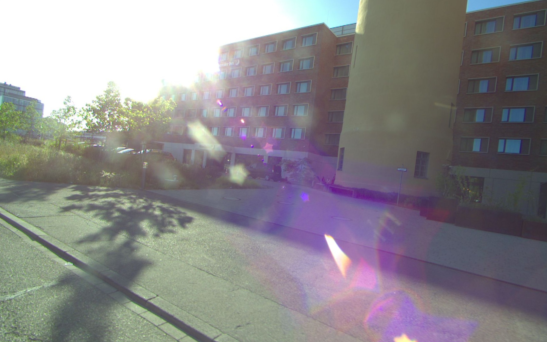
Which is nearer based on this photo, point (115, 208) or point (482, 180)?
point (115, 208)

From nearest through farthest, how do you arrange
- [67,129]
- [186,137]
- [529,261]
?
[529,261] → [67,129] → [186,137]

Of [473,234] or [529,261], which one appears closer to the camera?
[529,261]

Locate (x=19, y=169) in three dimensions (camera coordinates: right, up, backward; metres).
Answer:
(-9.53, 0.06, -11.30)

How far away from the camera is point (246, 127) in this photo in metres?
45.9

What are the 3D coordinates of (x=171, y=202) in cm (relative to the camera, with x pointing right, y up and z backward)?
(-336, -101, -991)

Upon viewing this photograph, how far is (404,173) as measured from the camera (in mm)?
21839

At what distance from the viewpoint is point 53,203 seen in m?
7.49

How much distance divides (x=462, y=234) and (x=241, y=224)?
25.2 ft

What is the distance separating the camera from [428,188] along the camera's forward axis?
22.0 m

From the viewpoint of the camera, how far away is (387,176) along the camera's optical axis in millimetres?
22132

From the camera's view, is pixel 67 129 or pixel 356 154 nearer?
pixel 356 154

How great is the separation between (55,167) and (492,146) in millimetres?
36378

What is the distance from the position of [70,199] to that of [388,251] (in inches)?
334

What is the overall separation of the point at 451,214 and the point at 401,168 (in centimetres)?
732

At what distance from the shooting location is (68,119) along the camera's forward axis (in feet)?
95.6

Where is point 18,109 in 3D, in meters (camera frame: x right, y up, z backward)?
(-35.46, 8.23, -42.12)

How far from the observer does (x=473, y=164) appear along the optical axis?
104 ft

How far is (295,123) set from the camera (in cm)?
4057

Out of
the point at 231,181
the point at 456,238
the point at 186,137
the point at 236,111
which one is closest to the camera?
the point at 456,238

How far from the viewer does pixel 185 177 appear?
61.4 ft

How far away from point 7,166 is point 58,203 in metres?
5.92

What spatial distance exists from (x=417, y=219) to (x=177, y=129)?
51.0 metres
